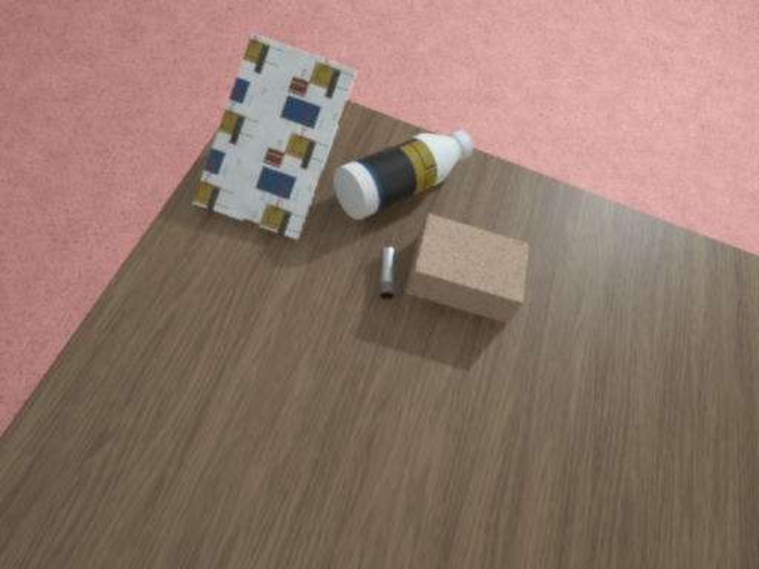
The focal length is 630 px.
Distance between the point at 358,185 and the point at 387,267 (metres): 0.08
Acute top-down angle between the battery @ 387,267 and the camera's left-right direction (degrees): 89
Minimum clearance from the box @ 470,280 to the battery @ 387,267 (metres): 0.01
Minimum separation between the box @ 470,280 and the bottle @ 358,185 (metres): 0.03
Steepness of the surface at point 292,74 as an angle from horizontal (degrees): 34
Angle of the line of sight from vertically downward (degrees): 34
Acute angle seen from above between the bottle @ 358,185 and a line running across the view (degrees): 36
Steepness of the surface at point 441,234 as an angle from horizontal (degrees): 0
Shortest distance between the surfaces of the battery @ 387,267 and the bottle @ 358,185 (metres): 0.04
